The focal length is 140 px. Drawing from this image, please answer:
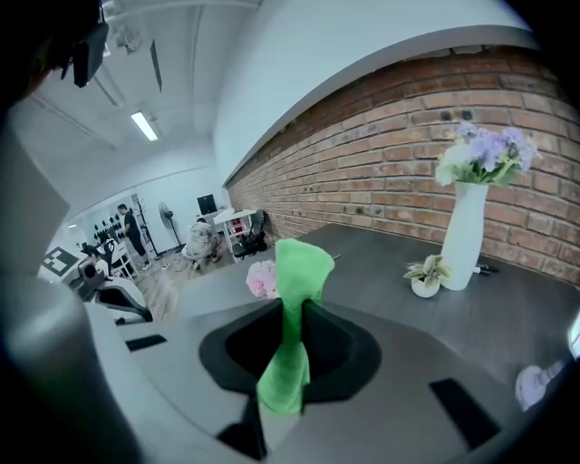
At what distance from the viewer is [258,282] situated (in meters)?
0.30

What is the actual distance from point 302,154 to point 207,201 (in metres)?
3.34

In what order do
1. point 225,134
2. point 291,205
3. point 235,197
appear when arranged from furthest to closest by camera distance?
point 235,197, point 225,134, point 291,205

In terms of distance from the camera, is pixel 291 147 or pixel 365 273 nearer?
pixel 365 273

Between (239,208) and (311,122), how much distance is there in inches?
104.40

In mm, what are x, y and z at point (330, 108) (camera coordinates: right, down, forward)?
(188, -627, 533)

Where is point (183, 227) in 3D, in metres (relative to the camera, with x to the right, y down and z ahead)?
(-3.160, -0.180, 3.351)

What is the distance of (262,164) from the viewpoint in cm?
134.1

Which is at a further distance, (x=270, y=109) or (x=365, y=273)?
(x=270, y=109)

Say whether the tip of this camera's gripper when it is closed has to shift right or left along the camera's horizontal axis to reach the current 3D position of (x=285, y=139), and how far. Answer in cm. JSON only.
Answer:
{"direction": "left", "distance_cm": 5.1}

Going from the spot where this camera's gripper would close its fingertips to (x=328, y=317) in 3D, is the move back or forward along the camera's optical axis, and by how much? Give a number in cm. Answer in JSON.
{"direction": "back", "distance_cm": 3.3}

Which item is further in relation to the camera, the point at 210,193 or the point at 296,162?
the point at 210,193

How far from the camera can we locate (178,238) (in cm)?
333.6

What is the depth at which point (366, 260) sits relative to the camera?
1.300 feet

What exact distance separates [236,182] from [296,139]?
7.044 ft

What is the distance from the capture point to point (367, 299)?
0.859ft

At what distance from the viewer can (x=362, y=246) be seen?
1.584 feet

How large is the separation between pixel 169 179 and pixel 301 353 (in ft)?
15.50

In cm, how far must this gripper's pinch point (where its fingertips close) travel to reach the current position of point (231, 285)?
35.8

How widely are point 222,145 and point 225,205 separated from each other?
6.546 ft

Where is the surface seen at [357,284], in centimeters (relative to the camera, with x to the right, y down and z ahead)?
(16.2, 12.8, 31.3)

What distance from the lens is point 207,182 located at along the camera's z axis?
3.47 metres

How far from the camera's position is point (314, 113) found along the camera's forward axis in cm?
62.0

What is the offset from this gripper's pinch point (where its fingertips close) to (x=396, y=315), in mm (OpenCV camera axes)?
(207, 106, 96)

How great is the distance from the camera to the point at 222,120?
1.76 meters

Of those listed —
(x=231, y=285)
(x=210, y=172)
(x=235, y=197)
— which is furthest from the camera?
(x=210, y=172)

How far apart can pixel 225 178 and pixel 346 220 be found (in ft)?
9.76
